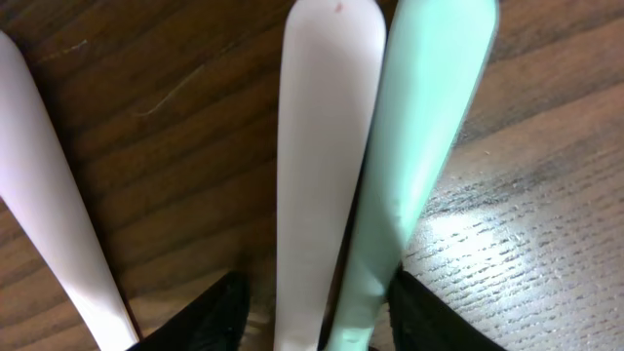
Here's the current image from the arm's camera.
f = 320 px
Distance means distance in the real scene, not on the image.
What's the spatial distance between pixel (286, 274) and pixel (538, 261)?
Estimated: 7.4cm.
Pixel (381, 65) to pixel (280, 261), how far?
I get 5.8cm.
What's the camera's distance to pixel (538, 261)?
Approximately 9.3cm.
